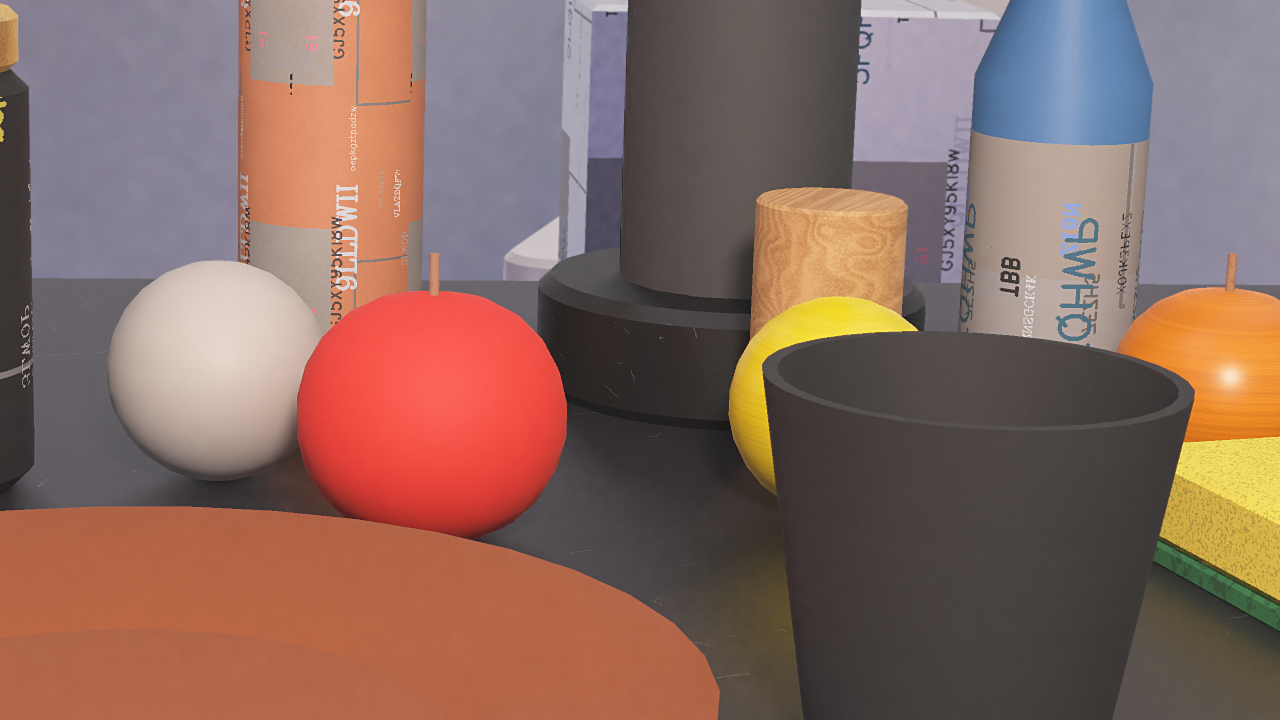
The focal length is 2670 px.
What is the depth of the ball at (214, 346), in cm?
69.5
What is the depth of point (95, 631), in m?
0.573
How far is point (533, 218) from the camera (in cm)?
336.6
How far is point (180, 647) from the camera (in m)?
0.565
